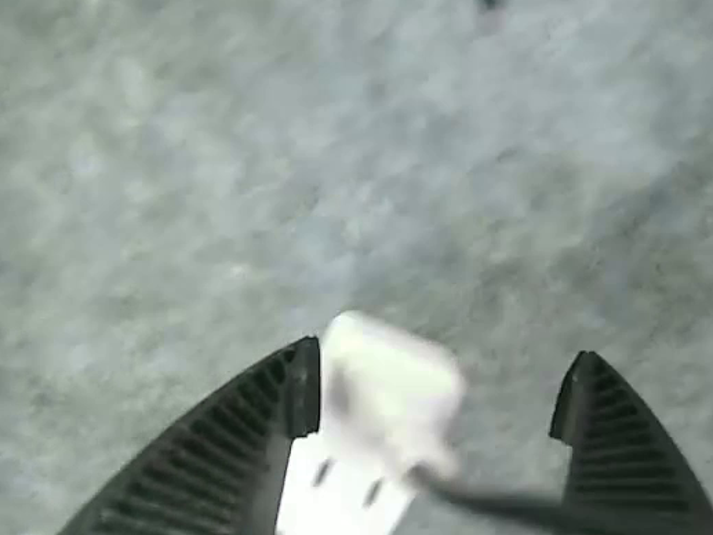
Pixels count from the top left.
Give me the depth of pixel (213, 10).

130 millimeters.

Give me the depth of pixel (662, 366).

148 millimeters.

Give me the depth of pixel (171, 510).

85 millimeters.

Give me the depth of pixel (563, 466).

154 millimeters.

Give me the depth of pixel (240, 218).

140 millimeters.

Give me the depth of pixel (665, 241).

142 millimeters.

